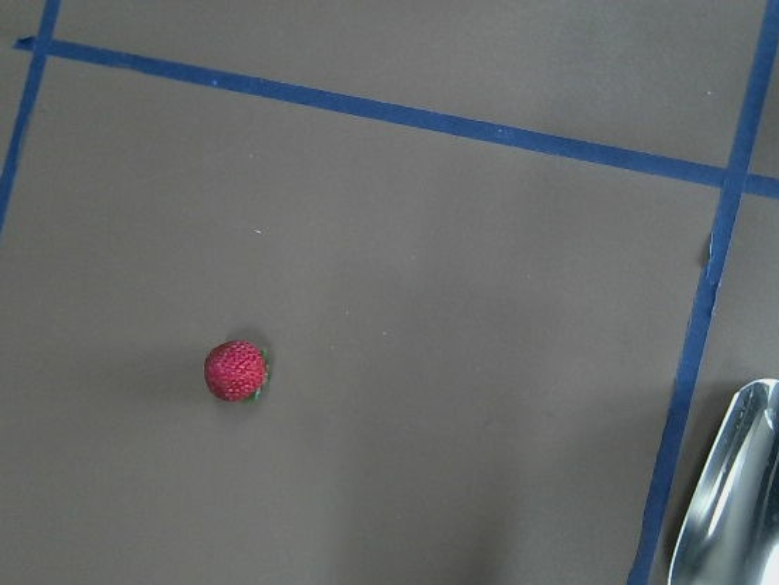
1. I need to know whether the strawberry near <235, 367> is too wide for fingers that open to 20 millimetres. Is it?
Yes
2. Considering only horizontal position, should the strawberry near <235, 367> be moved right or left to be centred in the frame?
Right
